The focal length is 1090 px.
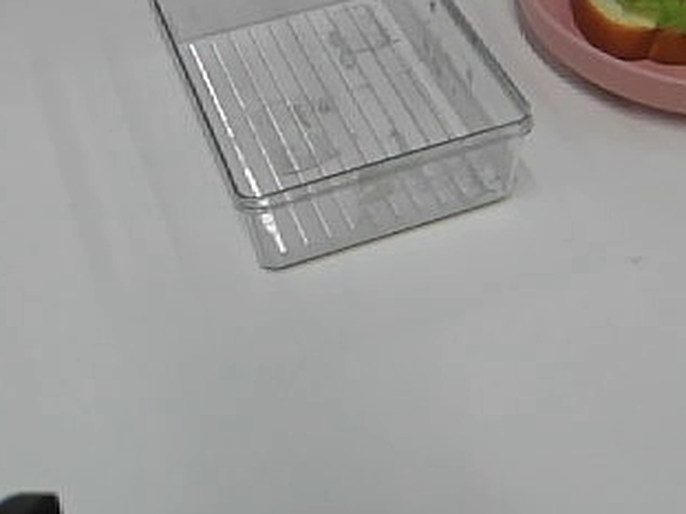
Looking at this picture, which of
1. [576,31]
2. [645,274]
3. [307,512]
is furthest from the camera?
[576,31]

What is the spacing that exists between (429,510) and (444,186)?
0.149 m

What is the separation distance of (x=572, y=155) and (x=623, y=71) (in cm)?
4.7

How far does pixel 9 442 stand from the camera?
426mm

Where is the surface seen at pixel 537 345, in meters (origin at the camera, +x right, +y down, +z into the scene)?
(0.080, 0.036, 0.442)

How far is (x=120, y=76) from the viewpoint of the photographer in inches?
22.53

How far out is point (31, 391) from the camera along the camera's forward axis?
44.1 cm

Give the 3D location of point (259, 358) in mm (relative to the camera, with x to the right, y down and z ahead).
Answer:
(-34, 42, 445)

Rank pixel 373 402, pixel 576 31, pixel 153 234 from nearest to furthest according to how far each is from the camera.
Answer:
pixel 373 402, pixel 153 234, pixel 576 31

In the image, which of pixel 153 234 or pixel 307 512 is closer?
pixel 307 512

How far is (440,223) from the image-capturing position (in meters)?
0.490

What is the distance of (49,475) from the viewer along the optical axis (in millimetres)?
415

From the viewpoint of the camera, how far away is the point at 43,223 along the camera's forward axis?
1.653 ft

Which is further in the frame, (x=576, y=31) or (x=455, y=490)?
(x=576, y=31)

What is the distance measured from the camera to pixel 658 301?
45.3cm

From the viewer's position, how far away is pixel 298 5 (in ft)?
1.968

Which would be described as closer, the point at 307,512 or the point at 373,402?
the point at 307,512

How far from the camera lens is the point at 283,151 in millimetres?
527

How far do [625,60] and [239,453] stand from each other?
287 millimetres

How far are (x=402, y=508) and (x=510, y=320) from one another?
0.321 feet

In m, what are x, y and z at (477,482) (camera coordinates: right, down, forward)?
(0.050, 0.084, 0.401)

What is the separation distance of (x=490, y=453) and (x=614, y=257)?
11.5cm

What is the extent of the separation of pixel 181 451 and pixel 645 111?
0.919 feet
